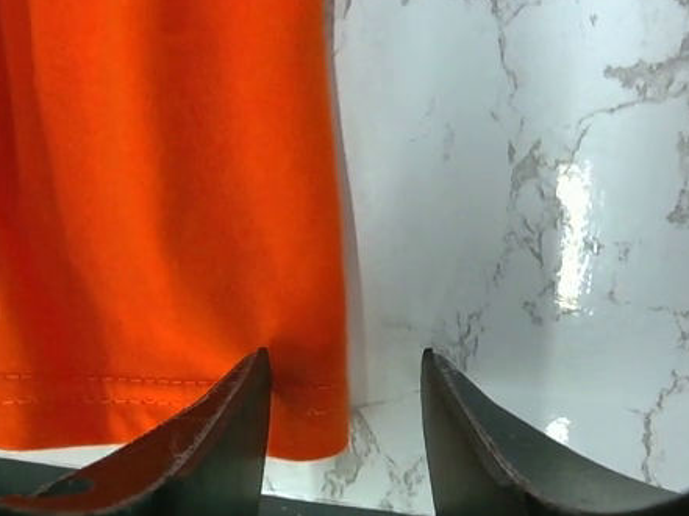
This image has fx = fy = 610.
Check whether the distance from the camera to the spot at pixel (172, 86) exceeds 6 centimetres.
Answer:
Yes
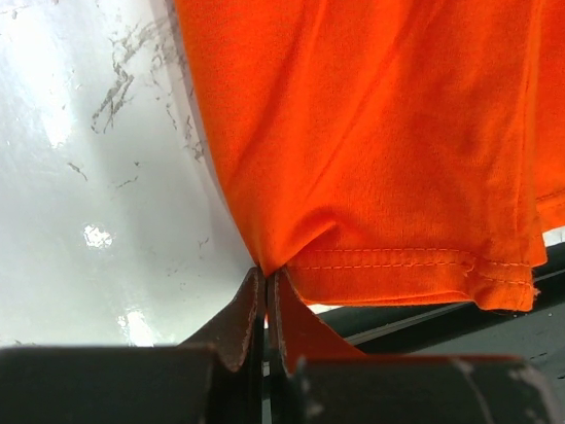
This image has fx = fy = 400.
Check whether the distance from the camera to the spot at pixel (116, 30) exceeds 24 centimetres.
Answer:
No
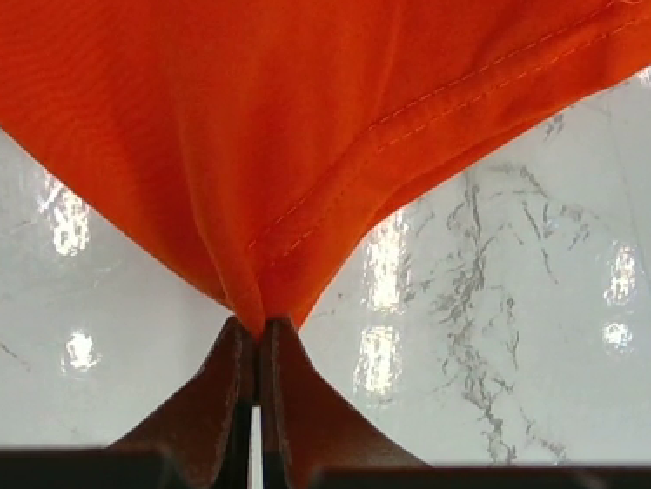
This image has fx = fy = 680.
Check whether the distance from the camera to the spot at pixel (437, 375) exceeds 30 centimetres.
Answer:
No
